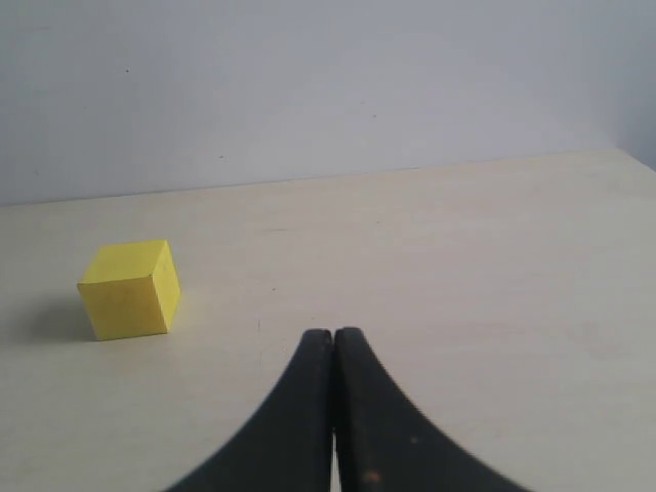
[request] How far into the scene is the spot at pixel (622, 377), counting from the camera (centimetres)? Number only.
[reply] 33.7
[request] From the camera, how far is the spot at pixel (106, 403) (centimetres)? Number only.
[reply] 35.1
[request] How far away does the yellow cube sit from the point where this was shot (centimetres)? Number only.
[reply] 39.3
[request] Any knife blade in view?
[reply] no
